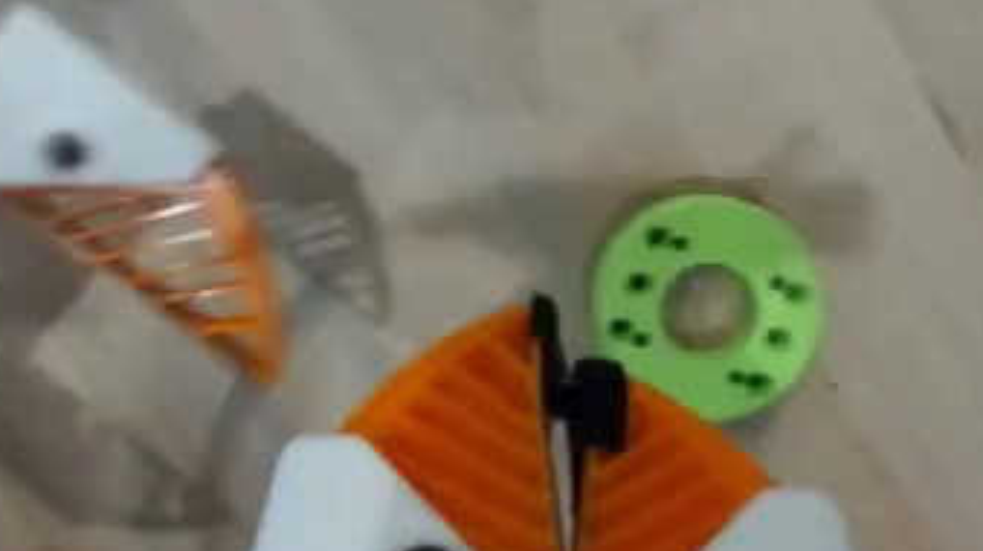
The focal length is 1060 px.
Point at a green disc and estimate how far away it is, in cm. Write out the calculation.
Location: (706, 282)
Edges: (612, 239), (810, 359)
Apparent size = √((810 - 612)² + (359 - 239)²) = 232 px
Real size ≈ 8.9 cm
Depth = focal length · real size / apparent size = 1060 · 8.9 / 232 = 40.7 cm
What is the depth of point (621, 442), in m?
0.177
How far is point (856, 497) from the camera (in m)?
0.435
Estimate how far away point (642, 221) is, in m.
0.399
